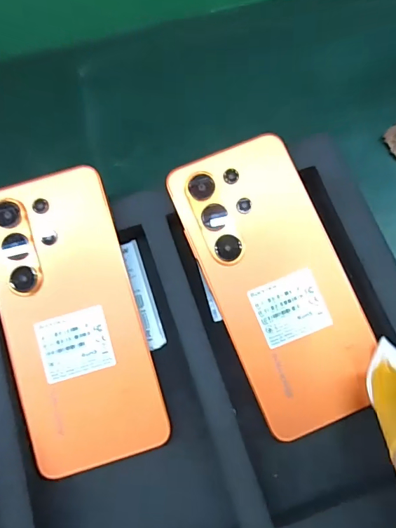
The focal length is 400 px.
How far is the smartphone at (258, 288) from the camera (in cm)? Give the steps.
Edges: (219, 151), (339, 420)
Real size parallel to the image plane ≈ 17.4 cm
Size in the image = √((339 - 219)² + (420 - 151)²) = 295 px
Distance from the camera = focal length · real size / size in the image = 400 · 17.4 / 295 = 23.6 cm
